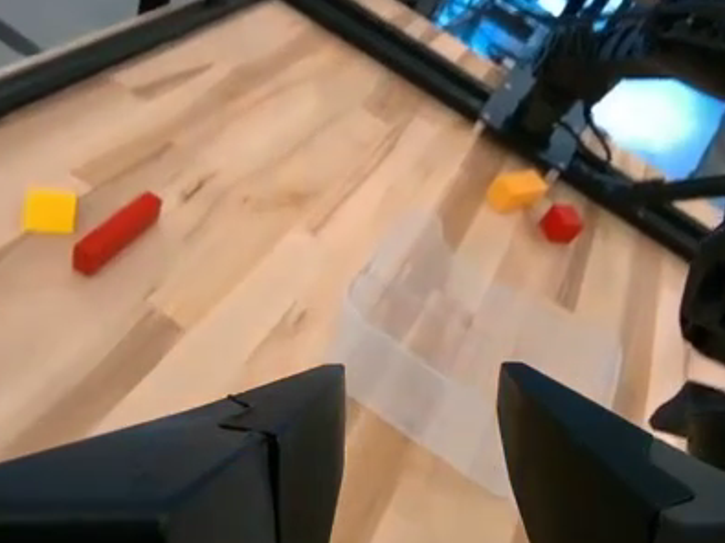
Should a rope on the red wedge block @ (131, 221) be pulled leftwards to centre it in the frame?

no

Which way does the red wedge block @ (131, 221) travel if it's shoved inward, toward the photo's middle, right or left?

right

